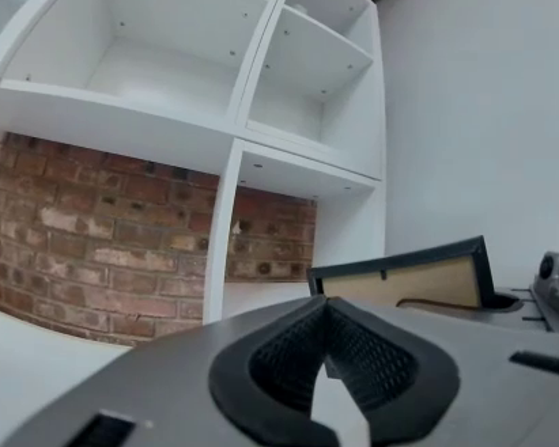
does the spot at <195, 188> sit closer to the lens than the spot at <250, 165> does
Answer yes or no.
no
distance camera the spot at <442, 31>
428 mm
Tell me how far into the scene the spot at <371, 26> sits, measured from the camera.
384 mm
